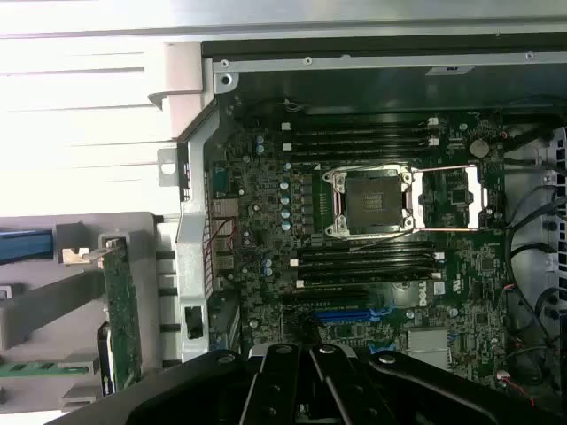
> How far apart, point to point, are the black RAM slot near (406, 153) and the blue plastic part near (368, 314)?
roughly 171 mm
